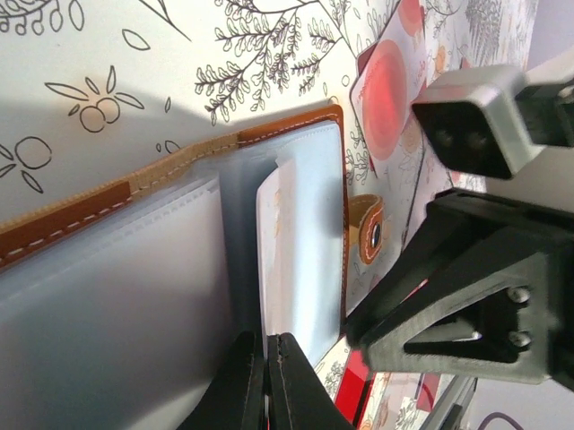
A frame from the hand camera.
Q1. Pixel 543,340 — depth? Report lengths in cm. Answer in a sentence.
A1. The distance from the camera to pixel 543,340 is 16.3 centimetres.

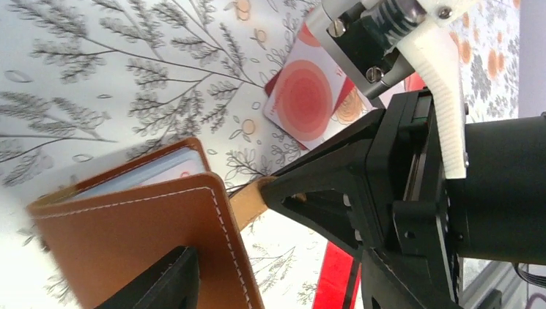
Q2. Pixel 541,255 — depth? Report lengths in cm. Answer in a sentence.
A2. The distance from the camera to pixel 541,255 is 10.6 centimetres.

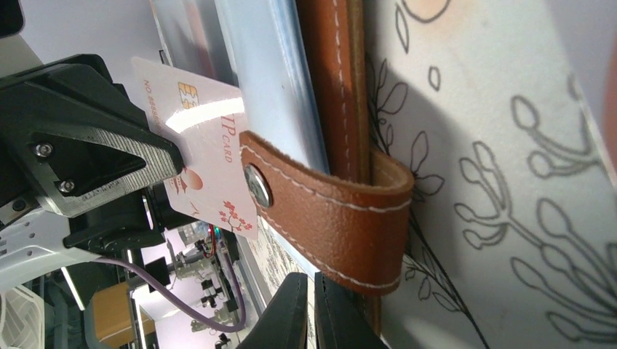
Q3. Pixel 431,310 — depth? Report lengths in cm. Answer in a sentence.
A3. The distance from the camera to pixel 431,310 is 6.1 centimetres.

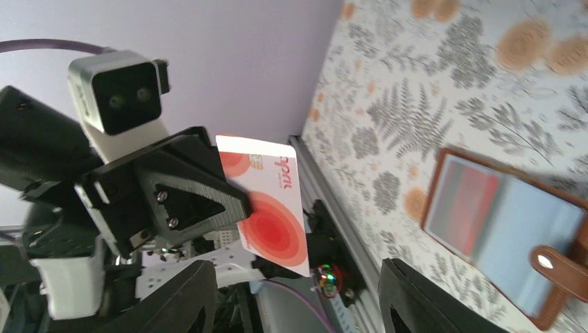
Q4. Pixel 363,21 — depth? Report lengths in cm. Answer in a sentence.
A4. The distance from the camera to pixel 363,21 is 47.5 centimetres.

